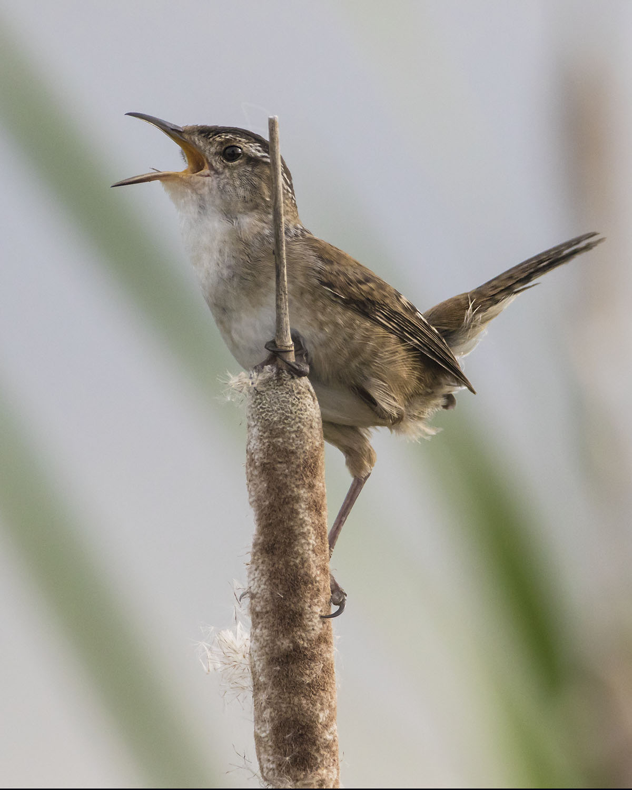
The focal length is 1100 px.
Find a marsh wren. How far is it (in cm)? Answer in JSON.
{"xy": [326, 298], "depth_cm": 21.6}
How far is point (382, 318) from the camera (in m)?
0.223
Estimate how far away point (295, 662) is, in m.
0.159
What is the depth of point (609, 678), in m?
0.213
